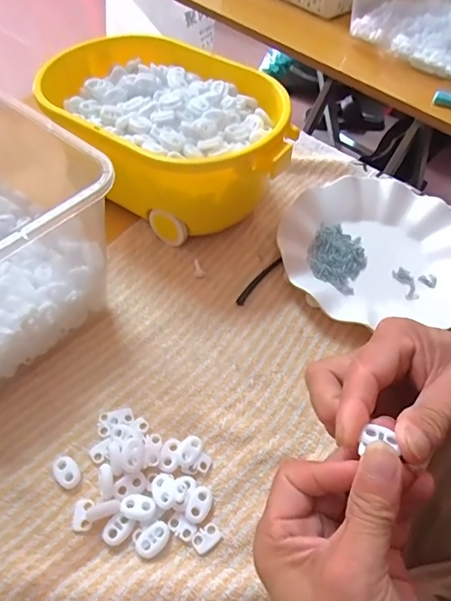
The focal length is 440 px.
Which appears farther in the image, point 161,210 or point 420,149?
point 420,149

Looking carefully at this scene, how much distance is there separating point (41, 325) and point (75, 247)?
63 mm

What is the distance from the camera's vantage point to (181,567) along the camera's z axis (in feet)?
0.893

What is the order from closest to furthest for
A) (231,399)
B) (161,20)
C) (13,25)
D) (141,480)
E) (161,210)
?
(141,480) < (231,399) < (161,210) < (161,20) < (13,25)

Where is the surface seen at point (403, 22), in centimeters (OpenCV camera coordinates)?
(28.1, -44.1, 70.2)

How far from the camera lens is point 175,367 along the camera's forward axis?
13.88 inches

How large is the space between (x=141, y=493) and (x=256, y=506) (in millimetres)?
77

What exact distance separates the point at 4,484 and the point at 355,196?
399 mm

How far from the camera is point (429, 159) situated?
1.307 m

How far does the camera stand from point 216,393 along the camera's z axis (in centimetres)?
34.0

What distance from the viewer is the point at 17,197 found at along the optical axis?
37.4 cm

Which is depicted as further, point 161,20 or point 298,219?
point 161,20

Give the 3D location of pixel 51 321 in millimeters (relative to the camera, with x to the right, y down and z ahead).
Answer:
(-125, 15, 317)

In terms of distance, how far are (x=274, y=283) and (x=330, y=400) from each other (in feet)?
0.573

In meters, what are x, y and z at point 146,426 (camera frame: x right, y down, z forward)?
(-0.058, 0.092, 0.322)

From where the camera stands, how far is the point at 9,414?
32.5 centimetres

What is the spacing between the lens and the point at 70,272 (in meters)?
0.324

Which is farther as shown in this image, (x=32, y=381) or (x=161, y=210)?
(x=161, y=210)

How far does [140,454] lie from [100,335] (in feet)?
0.374

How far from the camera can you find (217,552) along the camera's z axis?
0.911ft

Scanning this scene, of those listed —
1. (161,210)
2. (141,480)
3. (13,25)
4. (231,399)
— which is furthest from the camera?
(13,25)

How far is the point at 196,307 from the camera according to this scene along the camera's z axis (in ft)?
1.265

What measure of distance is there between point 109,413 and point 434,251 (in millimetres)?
330
